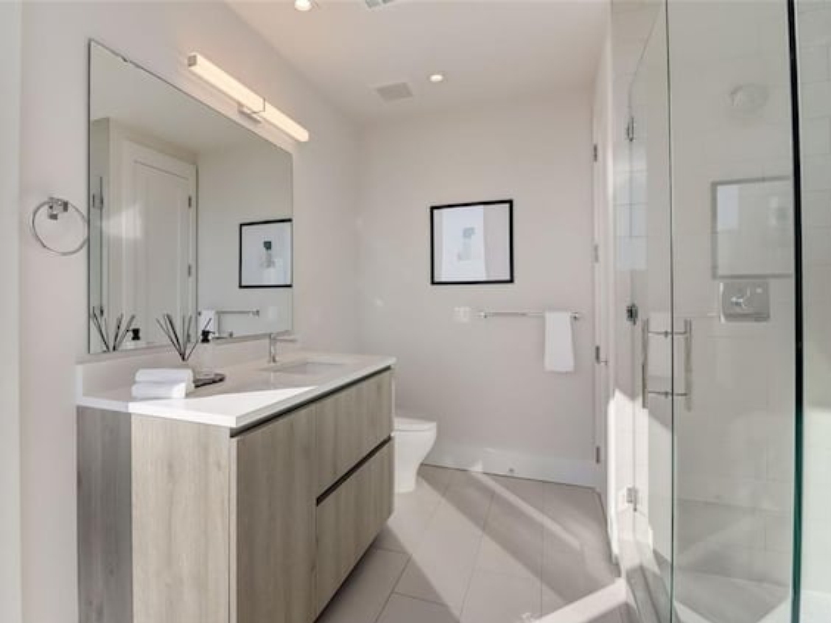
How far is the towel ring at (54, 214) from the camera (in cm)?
129.5
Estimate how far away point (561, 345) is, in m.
2.758
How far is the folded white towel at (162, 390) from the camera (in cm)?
131.2
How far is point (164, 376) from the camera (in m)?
1.340
